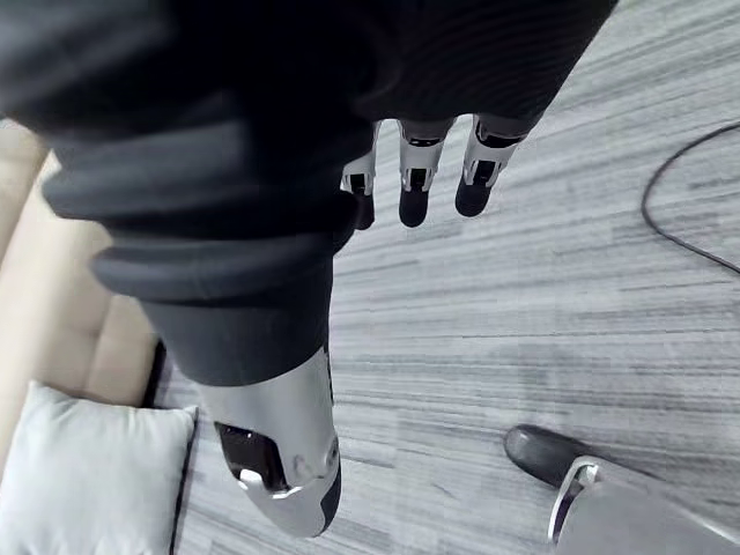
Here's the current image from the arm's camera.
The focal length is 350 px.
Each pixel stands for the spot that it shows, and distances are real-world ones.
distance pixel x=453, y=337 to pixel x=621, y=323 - 24.5 cm
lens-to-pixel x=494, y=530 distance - 50.8 cm
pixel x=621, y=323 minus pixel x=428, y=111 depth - 42.2 cm
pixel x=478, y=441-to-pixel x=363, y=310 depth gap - 21.0 cm
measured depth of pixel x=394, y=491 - 61.0 cm
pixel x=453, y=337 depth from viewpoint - 62.8 cm
